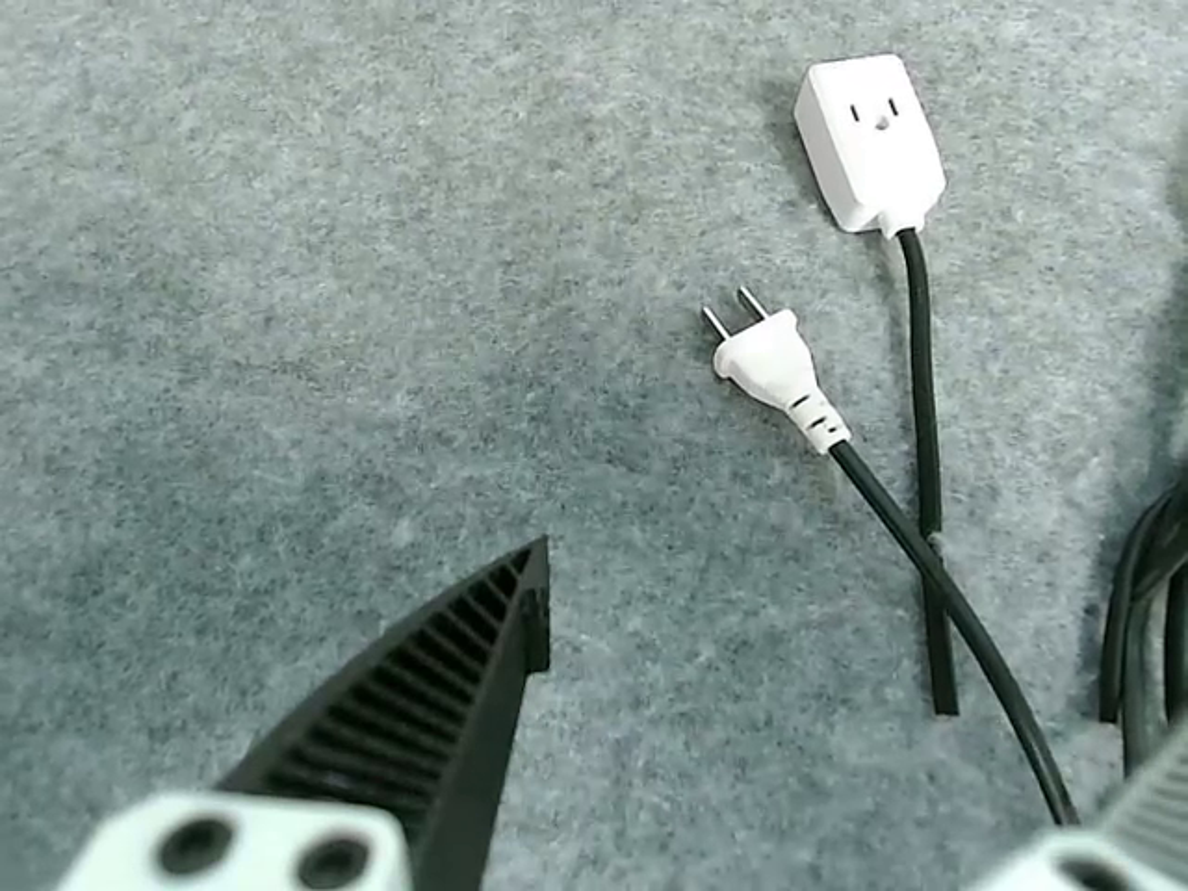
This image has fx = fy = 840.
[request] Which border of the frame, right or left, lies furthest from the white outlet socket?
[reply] left
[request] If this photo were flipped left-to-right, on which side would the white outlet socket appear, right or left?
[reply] left
